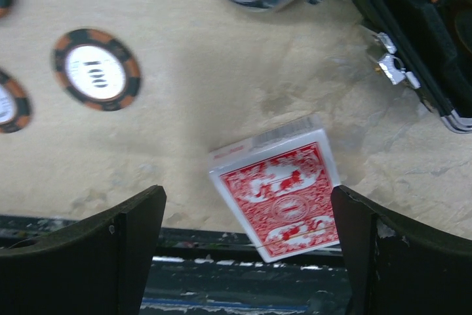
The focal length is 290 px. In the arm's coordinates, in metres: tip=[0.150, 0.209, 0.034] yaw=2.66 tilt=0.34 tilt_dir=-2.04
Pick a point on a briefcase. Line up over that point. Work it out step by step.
Briefcase: pixel (427, 82)
Going straight down, the gripper lands at: (248, 180)
Gap right in the picture ≈ 0.068 m
Gap up in the picture ≈ 0.062 m
Picture right, in the arm's axes = (cos(yaw), sin(yaw)) = (cos(2.66), sin(2.66)) = (-0.886, 0.463)
Picture up, in the arm's axes = (-sin(yaw), cos(yaw)) = (-0.463, -0.886)
Move = gap right · picture right + gap up · picture up = 0.068 · (-0.886, 0.463) + 0.062 · (-0.463, -0.886) = (-0.089, -0.023) m
Target = tip + move = (0.150, 0.209) + (-0.089, -0.023) = (0.061, 0.186) m
Distance to move = √((-0.089)² + (-0.023)²) = 0.092 m
Lined up to begin with (within 0.02 m)? 0.092 ≥ 0.02, so no
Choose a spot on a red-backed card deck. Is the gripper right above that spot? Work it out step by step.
Red-backed card deck: pixel (276, 194)
Going straight down, the gripper lands at: (248, 180)
Gap right in the picture ≈ 0.016 m
Gap up in the picture ≈ -0.010 m
Picture right, in the arm's axes = (cos(yaw), sin(yaw)) = (cos(2.66), sin(2.66)) = (-0.886, 0.463)
Picture up, in the arm's axes = (-sin(yaw), cos(yaw)) = (-0.463, -0.886)
Move = gap right · picture right + gap up · picture up = 0.016 · (-0.886, 0.463) + (-0.010) · (-0.463, -0.886) = (-0.010, 0.016) m
Target = tip + move = (0.150, 0.209) + (-0.010, 0.016) = (0.140, 0.225) m
Distance to move = √((-0.010)² + 0.016²) = 0.019 m
Lined up (within 0.02 m)? 0.019 < 0.02, so yes
